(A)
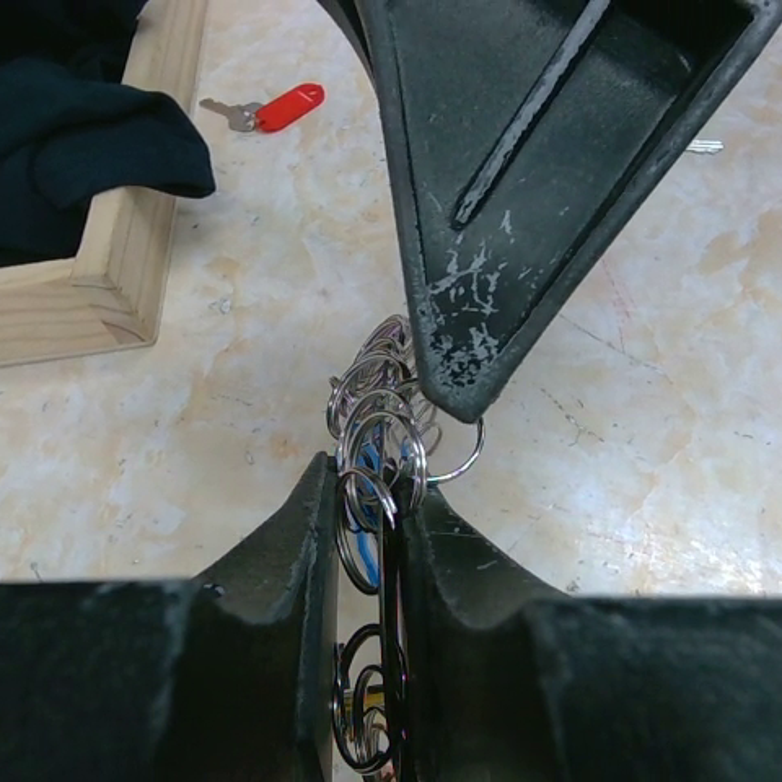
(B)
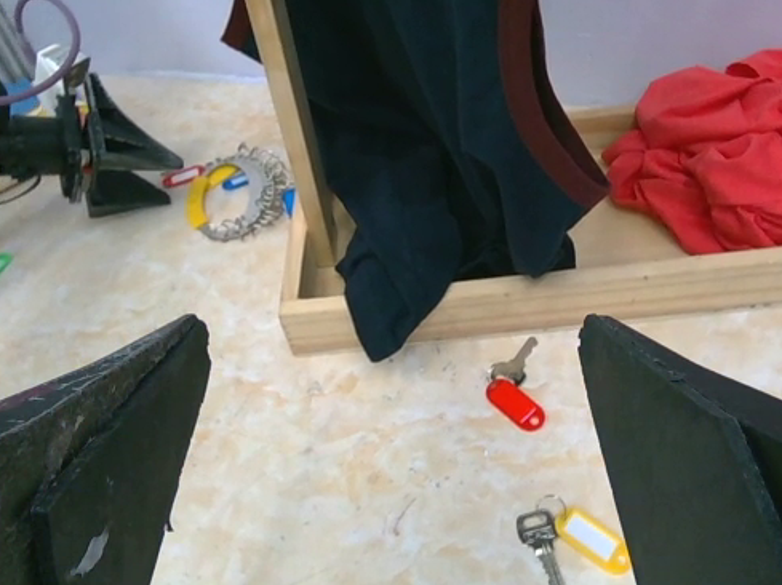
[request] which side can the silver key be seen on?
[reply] right
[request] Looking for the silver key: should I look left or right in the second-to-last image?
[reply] left
